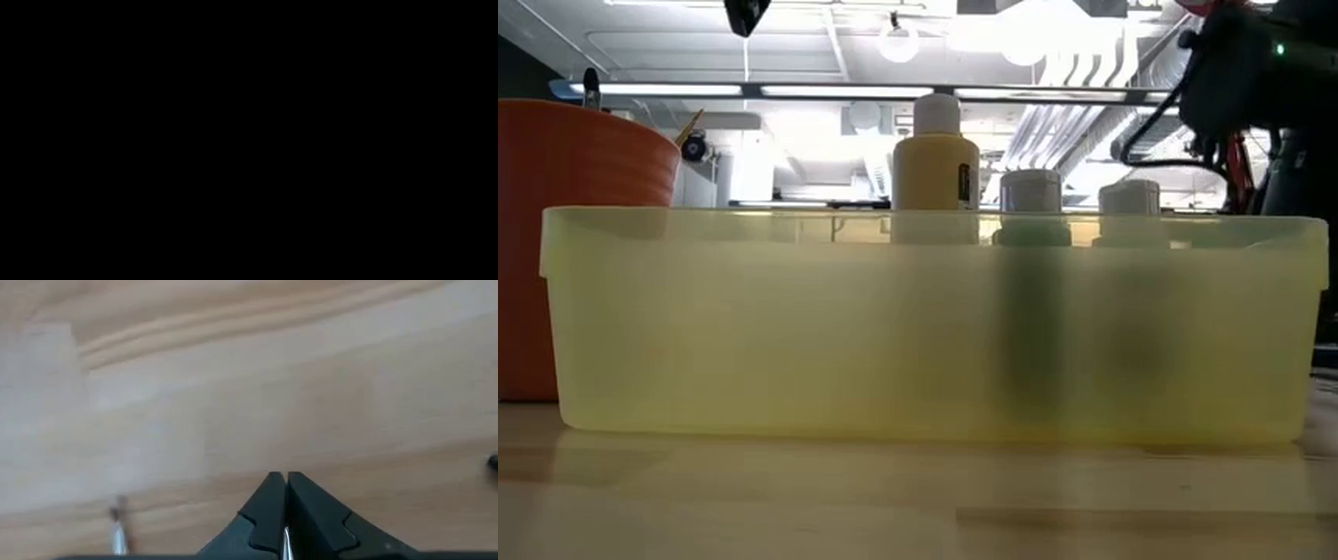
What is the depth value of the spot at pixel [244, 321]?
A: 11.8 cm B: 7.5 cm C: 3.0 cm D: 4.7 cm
A: 11.8 cm
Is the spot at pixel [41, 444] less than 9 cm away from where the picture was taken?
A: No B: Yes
A: No
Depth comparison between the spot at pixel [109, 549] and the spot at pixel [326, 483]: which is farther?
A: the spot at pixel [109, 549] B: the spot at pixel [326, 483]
A: the spot at pixel [109, 549]
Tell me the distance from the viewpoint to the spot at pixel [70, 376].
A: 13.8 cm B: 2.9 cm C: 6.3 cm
A: 13.8 cm
